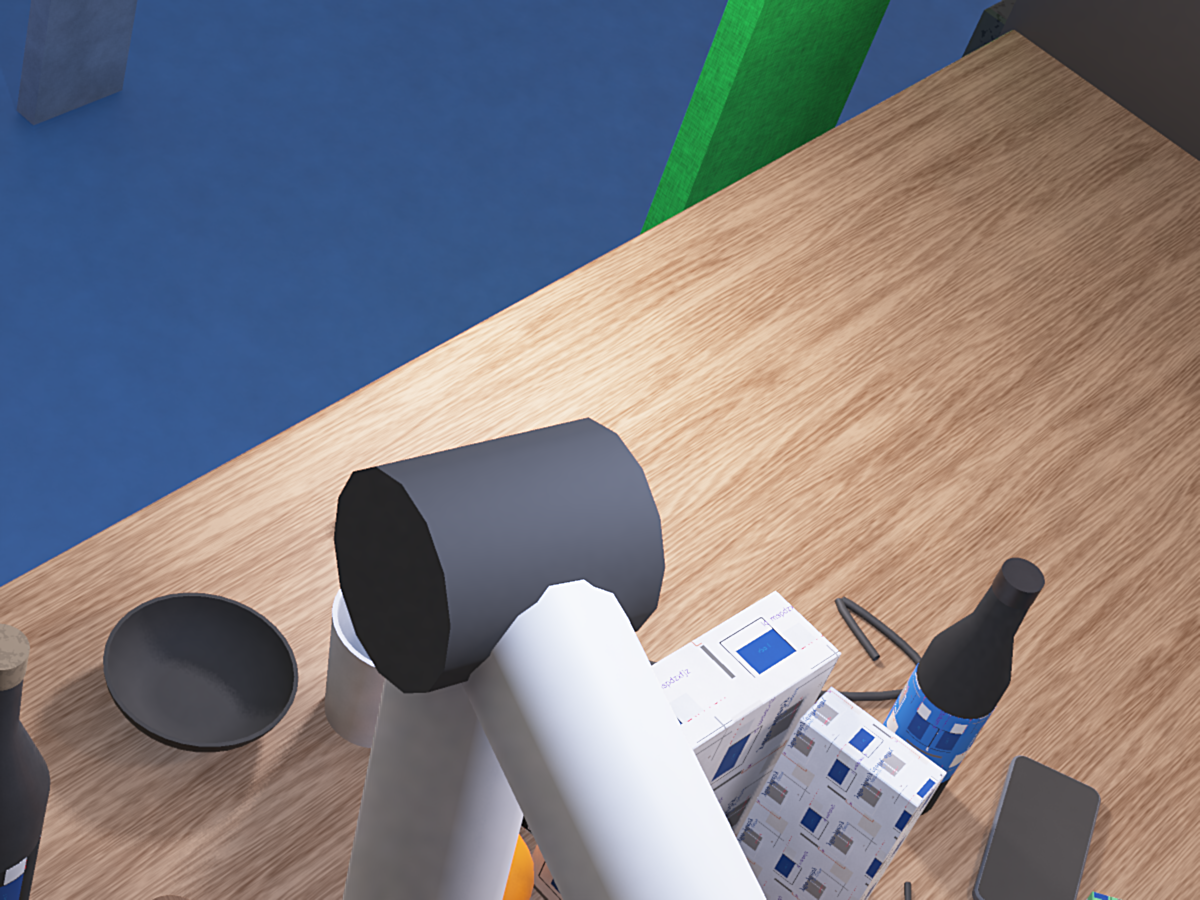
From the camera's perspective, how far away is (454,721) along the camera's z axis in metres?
1.112

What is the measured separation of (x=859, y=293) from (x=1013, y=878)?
2.014 feet

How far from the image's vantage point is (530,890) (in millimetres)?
1504

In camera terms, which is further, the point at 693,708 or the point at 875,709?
the point at 875,709

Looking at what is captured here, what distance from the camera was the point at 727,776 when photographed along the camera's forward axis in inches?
59.86

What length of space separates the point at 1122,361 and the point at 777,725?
2.462 feet

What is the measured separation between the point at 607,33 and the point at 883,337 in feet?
6.277

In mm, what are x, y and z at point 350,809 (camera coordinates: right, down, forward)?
(-164, 236, 1567)

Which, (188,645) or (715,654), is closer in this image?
(715,654)

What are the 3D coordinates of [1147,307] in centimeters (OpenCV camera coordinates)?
(50.5, -13.1, 220.1)

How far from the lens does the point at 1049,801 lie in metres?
1.731

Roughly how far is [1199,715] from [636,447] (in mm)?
483

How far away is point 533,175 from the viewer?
3562 mm

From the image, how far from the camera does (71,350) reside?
3050 millimetres

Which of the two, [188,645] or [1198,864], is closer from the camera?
[188,645]

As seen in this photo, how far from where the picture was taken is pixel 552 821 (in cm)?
104.2

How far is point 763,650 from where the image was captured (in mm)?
1496

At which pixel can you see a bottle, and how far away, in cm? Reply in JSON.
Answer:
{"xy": [965, 673], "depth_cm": 159.3}
